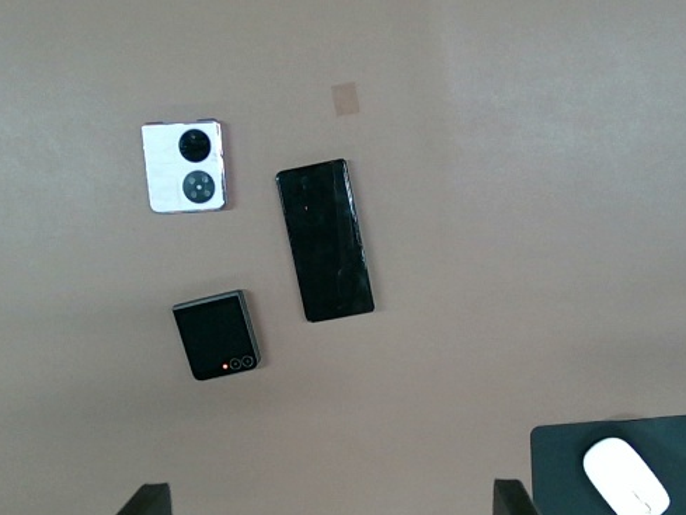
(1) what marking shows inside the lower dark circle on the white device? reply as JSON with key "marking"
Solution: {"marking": "small dots"}
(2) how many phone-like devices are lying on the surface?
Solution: There are three phone-like devices.
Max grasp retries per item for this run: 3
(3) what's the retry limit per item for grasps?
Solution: The limit is 3 grasp retries per item.
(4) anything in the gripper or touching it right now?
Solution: Nothing, it's empty
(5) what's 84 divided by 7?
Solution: 84 divided by 7 is 12.
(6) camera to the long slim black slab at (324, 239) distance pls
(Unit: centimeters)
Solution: 55.3 cm
